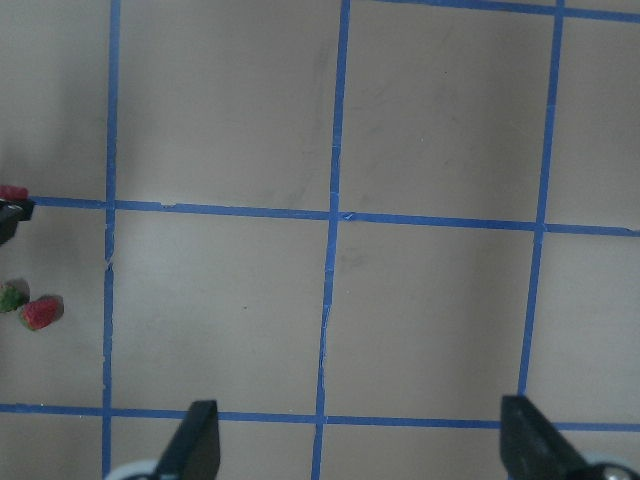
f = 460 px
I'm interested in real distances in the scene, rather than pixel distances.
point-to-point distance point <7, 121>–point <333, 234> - 36.8 centimeters
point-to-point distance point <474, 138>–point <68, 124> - 44.1 centimeters
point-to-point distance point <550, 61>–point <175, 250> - 46.5 centimeters
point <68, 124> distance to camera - 49.4 centimeters
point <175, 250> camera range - 51.3 centimeters
